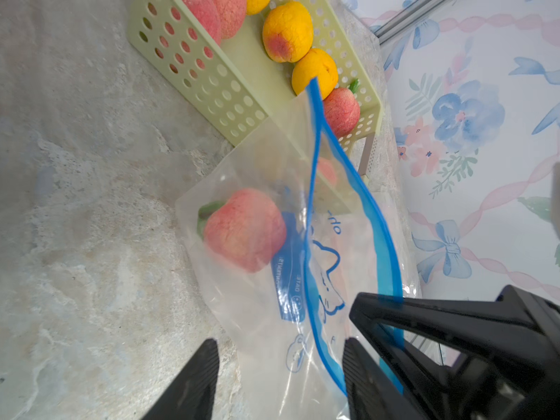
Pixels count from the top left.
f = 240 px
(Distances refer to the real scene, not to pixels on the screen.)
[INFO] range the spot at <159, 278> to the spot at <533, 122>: 73.2 centimetres.
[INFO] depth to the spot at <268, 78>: 32.7 centimetres.
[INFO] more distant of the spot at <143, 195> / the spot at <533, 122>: The spot at <533, 122>.
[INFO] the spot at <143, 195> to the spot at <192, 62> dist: 11.4 centimetres.
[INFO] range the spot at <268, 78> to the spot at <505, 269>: 64.9 centimetres.
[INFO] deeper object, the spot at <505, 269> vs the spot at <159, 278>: The spot at <505, 269>.
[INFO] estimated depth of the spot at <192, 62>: 20.0 centimetres.
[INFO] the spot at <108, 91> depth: 20.0 centimetres.
